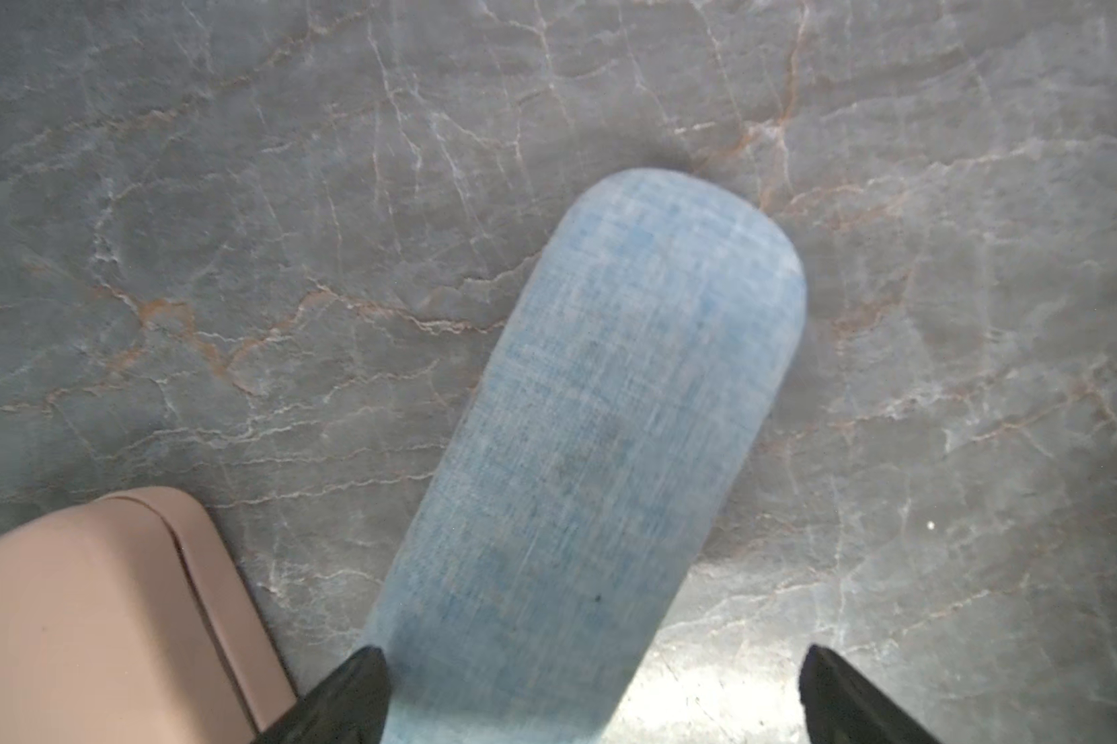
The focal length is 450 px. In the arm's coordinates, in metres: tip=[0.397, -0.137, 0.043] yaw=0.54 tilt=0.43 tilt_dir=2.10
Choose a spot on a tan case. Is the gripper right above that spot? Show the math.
Tan case: pixel (119, 670)
Going straight down, the gripper lands at: (596, 661)
Error right in the image ~ -0.111 m
Error up in the image ~ -0.007 m
Image right, in the arm's axes = (cos(yaw), sin(yaw)) = (cos(0.54), sin(0.54)) = (0.858, 0.514)
Image up, in the arm's axes = (-sin(yaw), cos(yaw)) = (-0.514, 0.858)
Move = error right * image right + error up * image up = -0.111 * (0.858, 0.514) + (-0.007) * (-0.514, 0.858) = (-0.092, -0.063) m
New position = tip + move = (0.397, -0.137) + (-0.092, -0.063) = (0.305, -0.200) m
Distance to move = sqrt((-0.092)**2 + (-0.063)**2) = 0.112 m
Lined up (within 0.02 m)? 0.112 >= 0.02, so no
